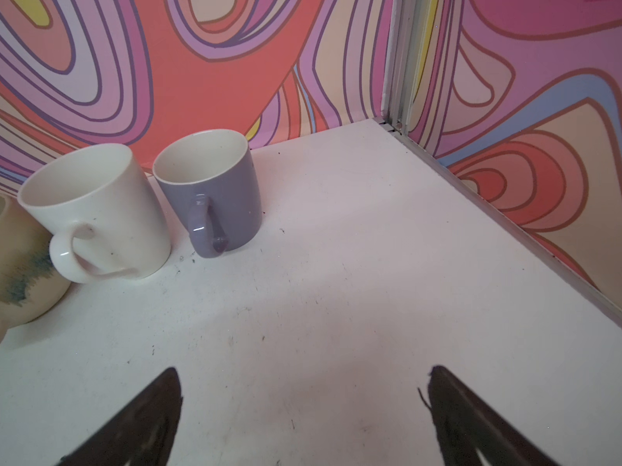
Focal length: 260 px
<question>I'd like the distance from the camera to the surface at [260, 373].</question>
<answer>188 mm.</answer>
<question>I'd like the distance from the camera to the surface at [554, 317].</question>
<answer>202 mm.</answer>
<question>I'd like the distance from the camera to the surface at [390, 252].</question>
<answer>252 mm.</answer>
<question>I'd like the distance from the camera to the surface at [564, 209].</question>
<answer>272 mm.</answer>
<question>I'd like the distance from the camera to the surface at [346, 254].</question>
<answer>255 mm.</answer>
<question>I'd like the distance from the camera to the surface at [222, 321].</question>
<answer>217 mm.</answer>
<question>Quick one: depth of the surface at [268, 40]?</question>
<answer>359 mm.</answer>
